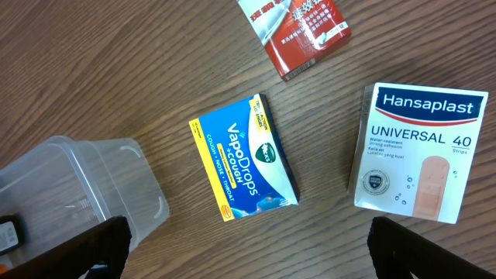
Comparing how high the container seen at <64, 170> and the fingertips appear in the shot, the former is higher.
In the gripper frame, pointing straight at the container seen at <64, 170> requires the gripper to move down.
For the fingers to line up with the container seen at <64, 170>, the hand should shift 256 millimeters left.
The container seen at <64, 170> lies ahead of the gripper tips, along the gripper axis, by 225 millimeters.
